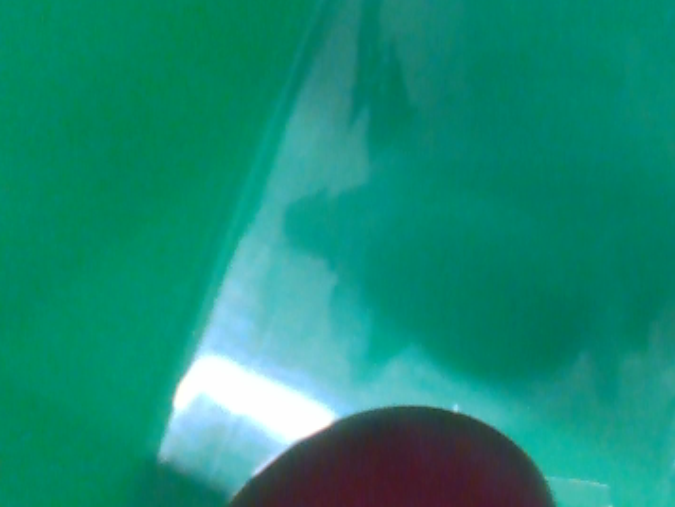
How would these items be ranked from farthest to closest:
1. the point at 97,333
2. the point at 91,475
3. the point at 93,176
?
the point at 91,475
the point at 97,333
the point at 93,176

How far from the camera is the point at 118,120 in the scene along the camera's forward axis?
0.489 feet

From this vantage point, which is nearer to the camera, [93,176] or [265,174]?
[93,176]

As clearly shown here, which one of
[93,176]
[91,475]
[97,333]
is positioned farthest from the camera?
[91,475]

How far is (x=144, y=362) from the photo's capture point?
0.194 meters

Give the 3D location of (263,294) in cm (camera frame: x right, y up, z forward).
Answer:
(-1.3, -0.7, 20.5)

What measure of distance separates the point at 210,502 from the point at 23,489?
49 millimetres

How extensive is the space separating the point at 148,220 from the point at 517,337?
68mm

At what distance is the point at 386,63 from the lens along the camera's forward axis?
192 mm

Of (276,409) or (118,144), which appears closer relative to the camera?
(118,144)

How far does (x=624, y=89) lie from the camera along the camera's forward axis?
0.612 ft

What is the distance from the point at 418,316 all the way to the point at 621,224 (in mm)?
38

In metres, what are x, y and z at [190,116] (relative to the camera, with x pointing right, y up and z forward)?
(-0.021, 0.020, 0.168)

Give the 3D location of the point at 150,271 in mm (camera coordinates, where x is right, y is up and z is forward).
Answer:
(-29, -3, 180)

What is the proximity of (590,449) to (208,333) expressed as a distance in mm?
70

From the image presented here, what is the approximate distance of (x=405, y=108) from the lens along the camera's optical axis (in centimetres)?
19.3

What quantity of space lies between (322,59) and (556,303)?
58mm

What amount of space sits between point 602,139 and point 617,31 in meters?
0.018

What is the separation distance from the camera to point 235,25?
6.59 inches

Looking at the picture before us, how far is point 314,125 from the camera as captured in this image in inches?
7.75

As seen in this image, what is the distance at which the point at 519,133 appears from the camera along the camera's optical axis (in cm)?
19.1

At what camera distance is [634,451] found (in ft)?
0.654

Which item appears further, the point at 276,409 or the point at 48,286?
the point at 276,409
